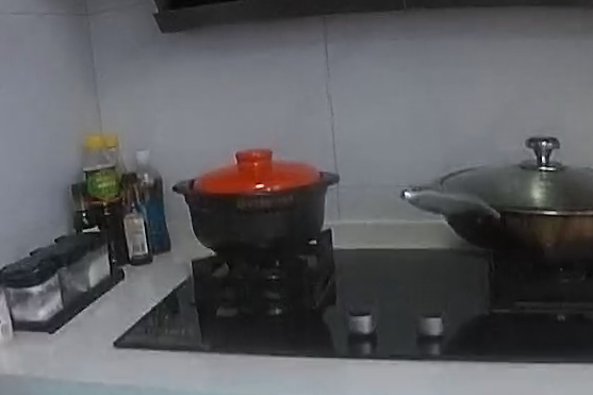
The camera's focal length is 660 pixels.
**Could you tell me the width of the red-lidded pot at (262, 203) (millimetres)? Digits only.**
202

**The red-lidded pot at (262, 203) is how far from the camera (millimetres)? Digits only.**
902

